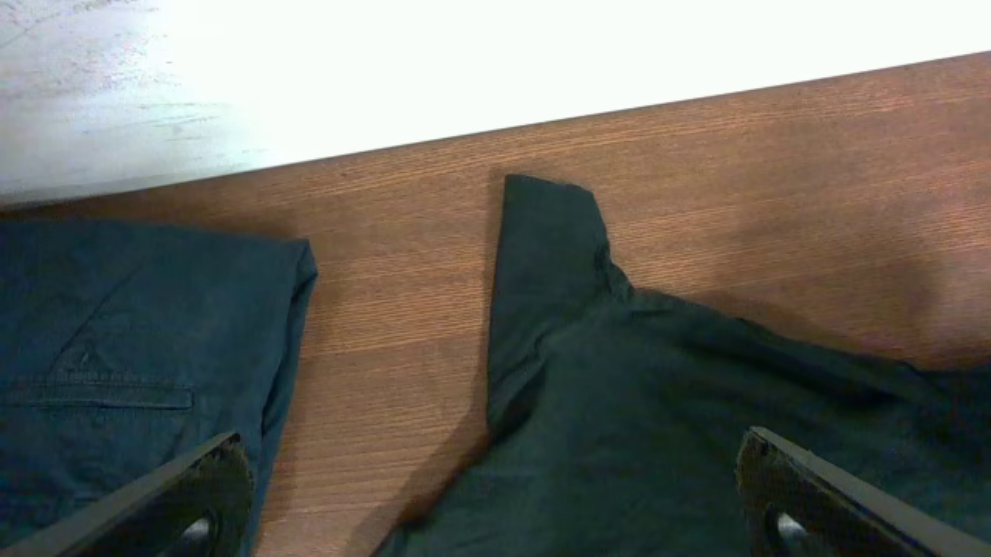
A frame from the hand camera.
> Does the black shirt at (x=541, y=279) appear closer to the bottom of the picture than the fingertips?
No.
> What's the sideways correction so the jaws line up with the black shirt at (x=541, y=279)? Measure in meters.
0.031 m to the right.
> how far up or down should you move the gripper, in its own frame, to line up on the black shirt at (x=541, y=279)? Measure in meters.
0.085 m down.
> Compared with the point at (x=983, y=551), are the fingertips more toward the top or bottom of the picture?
Top.
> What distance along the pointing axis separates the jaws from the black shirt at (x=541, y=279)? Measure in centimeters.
24.9 cm.
